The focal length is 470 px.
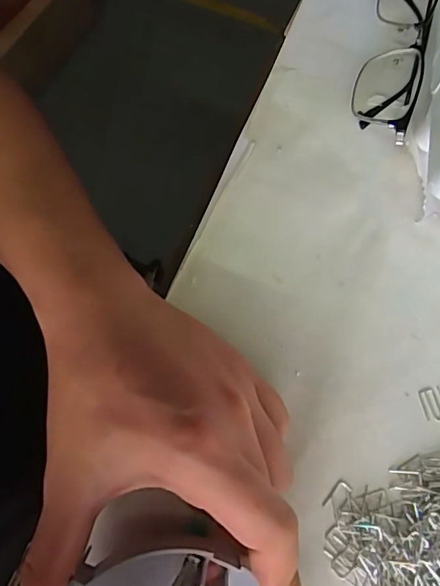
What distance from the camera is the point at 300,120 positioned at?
287 millimetres

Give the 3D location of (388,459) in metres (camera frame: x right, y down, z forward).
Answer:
(0.087, 0.084, 0.246)

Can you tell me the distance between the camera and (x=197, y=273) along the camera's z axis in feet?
0.880

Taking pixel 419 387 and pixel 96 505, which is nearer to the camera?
pixel 96 505

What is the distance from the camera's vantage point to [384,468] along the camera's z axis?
0.804 ft

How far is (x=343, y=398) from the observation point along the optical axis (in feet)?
0.833

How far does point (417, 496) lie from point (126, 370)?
157mm

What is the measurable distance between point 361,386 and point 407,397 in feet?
0.083

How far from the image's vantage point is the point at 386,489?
0.243 meters

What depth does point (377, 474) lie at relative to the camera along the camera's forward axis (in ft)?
0.803

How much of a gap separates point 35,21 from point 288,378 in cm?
128.1

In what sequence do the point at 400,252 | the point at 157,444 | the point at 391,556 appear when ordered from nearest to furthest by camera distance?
the point at 157,444 → the point at 391,556 → the point at 400,252

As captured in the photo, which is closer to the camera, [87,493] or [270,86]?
[87,493]

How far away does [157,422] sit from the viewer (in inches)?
7.41

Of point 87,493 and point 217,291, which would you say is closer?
point 87,493

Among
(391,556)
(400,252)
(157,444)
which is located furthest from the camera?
(400,252)

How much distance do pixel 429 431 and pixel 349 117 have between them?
0.629ft

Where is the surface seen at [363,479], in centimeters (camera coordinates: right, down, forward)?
(7.3, 9.3, 24.4)

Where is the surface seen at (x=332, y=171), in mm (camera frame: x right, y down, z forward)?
(71, -77, 282)

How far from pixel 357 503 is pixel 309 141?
0.205 meters

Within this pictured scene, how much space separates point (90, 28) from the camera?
1.157 m

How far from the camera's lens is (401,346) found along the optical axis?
25.7cm

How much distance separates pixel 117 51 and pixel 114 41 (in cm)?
2.6
